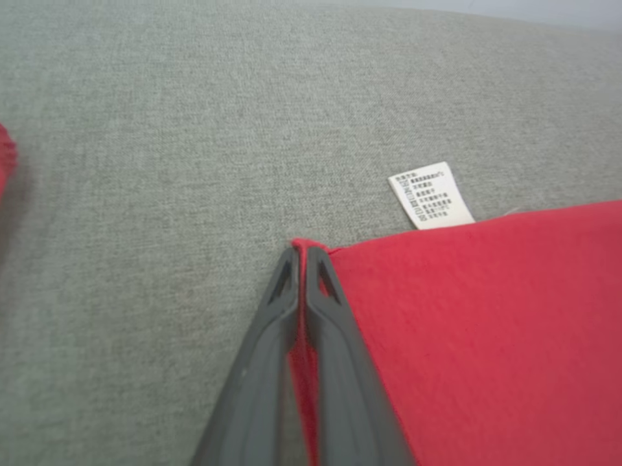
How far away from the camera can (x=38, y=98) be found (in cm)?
11.4

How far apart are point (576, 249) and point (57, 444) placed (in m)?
0.17

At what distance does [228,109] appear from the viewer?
4.85 inches

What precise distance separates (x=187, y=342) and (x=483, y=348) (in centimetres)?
8.6

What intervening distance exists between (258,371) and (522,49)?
227 mm

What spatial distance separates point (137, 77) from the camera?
125 millimetres

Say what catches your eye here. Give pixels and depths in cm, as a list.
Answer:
- garment (534,323): 10.2 cm

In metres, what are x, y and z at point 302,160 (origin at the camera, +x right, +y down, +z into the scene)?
(-0.003, -0.027, 0.117)

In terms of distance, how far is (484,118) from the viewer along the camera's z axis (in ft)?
0.47

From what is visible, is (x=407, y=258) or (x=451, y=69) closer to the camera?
(x=407, y=258)

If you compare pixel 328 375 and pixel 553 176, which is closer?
pixel 328 375

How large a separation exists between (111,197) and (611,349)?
0.17 meters

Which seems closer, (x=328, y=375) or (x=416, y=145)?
(x=328, y=375)

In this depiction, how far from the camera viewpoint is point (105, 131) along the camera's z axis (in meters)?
0.11

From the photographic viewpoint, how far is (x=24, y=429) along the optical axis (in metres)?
0.07

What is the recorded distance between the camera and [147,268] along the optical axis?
3.62 inches

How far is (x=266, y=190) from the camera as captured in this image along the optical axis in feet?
0.36

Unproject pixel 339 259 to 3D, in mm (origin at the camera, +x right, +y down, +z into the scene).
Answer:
(9, 9, 102)
